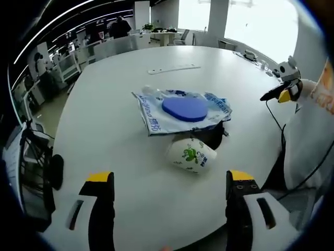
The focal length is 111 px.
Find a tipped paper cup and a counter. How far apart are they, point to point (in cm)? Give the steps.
Tipped paper cup: pixel (191, 154), depth ≈ 17.9 cm
Counter: pixel (104, 104), depth ≈ 33.2 cm
Difference in the image plane ≈ 28.9 cm
Depth difference = 33.2 − 17.9 = 15.3 cm
Distance = √(difference in the image plane² + depth difference²) = √(28.9² + 15.3²) = 32.7 cm
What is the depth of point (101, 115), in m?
0.301
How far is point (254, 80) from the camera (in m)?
0.540
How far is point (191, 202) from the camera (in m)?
0.169
